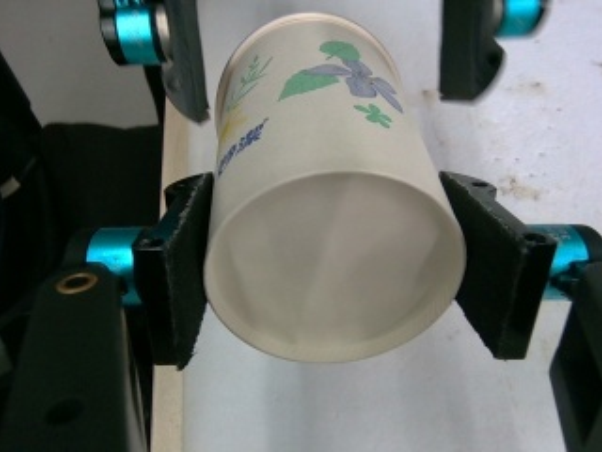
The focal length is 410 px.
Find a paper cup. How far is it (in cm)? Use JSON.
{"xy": [335, 258], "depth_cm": 8.0}
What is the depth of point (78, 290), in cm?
6.5
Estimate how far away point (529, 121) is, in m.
0.235
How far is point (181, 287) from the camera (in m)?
0.076
